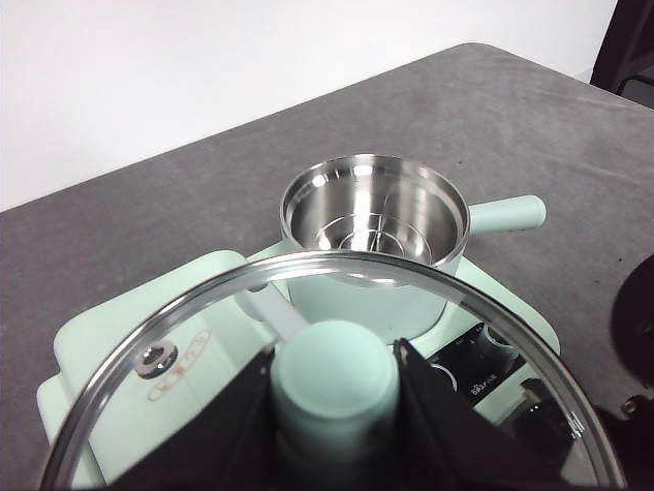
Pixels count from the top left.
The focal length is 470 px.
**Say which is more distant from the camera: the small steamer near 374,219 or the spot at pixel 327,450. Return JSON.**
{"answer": "small steamer near 374,219"}

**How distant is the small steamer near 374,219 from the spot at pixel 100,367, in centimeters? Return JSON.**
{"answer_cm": 33.7}

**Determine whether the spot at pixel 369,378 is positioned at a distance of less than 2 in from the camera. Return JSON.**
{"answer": false}

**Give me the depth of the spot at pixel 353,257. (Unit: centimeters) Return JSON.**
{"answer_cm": 18.3}

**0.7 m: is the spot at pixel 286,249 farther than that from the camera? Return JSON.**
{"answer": false}

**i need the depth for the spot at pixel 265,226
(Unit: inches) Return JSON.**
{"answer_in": 23.0}

